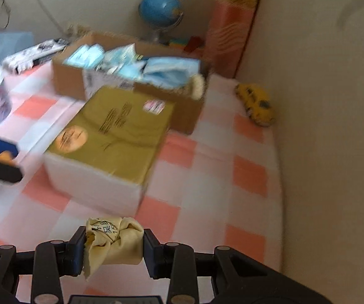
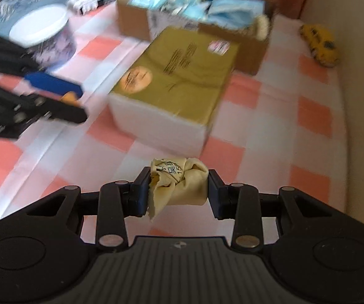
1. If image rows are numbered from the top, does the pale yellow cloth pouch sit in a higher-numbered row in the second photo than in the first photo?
no
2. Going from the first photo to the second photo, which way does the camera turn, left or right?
left
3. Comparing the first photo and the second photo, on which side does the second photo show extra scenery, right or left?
left
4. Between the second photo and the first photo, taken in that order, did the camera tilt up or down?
up
